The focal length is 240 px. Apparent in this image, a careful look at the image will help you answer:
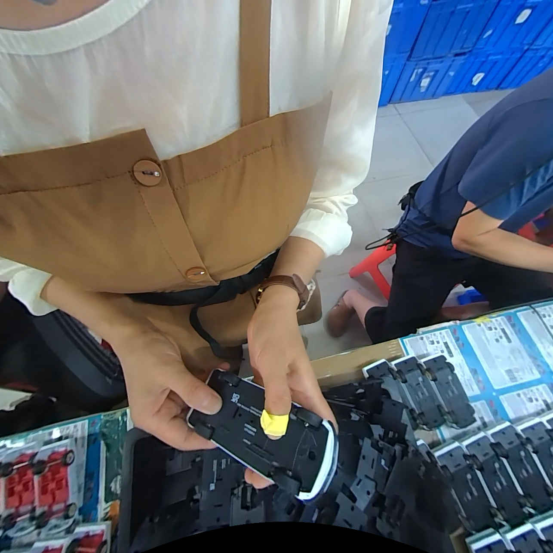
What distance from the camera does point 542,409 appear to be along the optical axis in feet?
1.56

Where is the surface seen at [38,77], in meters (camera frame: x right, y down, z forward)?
(-0.108, -0.091, 0.111)

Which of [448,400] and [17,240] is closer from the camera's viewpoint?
[17,240]

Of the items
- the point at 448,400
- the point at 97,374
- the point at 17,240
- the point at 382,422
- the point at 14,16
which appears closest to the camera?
the point at 14,16

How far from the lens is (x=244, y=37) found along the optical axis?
13.9 cm

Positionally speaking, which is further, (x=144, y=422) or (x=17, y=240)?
(x=144, y=422)

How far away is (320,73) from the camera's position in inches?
6.70

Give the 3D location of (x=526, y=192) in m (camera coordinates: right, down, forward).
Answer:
(0.514, -0.174, 0.503)

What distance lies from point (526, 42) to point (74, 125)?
9.423 ft

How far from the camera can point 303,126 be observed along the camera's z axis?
0.18m

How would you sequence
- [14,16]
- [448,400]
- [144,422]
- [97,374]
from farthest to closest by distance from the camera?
[97,374], [448,400], [144,422], [14,16]

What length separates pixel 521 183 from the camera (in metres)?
0.49

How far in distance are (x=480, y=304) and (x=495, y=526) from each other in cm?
88.7

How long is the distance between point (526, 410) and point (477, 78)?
2.46m

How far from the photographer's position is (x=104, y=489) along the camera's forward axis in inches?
16.41

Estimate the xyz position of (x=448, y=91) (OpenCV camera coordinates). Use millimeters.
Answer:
(1335, -1435, 1897)

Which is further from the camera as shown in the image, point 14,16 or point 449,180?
point 449,180

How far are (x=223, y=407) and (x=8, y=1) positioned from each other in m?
0.26

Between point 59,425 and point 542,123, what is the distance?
102.9 centimetres

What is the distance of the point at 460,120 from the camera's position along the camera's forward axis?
193.0 cm

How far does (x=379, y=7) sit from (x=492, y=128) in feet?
1.76

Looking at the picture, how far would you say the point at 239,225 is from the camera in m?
0.19

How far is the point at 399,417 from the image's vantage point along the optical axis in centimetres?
38.2
